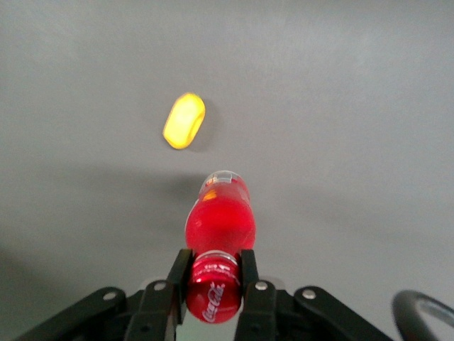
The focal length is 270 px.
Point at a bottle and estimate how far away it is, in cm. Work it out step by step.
Pixel: (220, 223)
Edge pixels: (188, 246), (252, 246)
Size in pixels = 252 − 188 = 64 px
Physical size ≈ 4.0 cm
Distance = focal length × physical size ÷ size in pixels = 270 × 4.0 ÷ 64 = 16.9 cm
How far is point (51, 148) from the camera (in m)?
0.44
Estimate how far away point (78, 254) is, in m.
0.48
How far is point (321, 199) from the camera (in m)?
0.45
